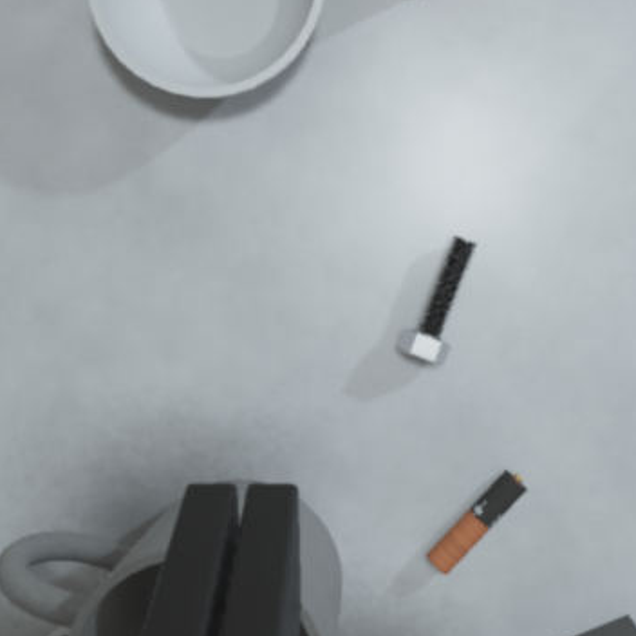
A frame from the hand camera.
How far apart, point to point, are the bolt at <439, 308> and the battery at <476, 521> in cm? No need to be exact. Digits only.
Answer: 8
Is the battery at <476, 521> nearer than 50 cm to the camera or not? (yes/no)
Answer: yes
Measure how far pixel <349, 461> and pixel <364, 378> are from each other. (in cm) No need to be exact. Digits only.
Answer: 3
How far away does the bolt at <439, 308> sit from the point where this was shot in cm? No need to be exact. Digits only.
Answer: 33
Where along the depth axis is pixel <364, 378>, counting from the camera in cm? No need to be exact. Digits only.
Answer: 35
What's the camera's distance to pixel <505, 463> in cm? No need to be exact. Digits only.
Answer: 34
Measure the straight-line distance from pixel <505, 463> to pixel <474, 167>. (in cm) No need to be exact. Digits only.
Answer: 11
